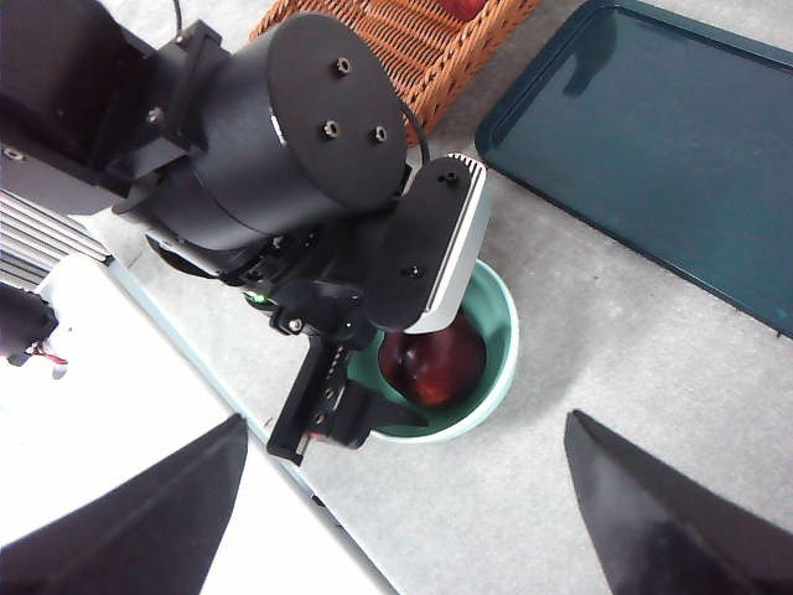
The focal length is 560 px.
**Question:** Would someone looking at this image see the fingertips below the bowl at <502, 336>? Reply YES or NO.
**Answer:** YES.

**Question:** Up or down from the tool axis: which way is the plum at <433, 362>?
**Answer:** Down.

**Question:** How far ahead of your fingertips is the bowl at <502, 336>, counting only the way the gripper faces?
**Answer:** Approximately 0.182 m.

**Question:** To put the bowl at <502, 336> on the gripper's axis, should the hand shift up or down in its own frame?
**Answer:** Down.

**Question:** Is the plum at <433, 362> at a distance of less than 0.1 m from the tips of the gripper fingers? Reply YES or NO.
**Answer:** NO

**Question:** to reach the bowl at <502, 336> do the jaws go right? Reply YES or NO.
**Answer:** YES

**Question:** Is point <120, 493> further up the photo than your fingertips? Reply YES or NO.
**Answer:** NO.

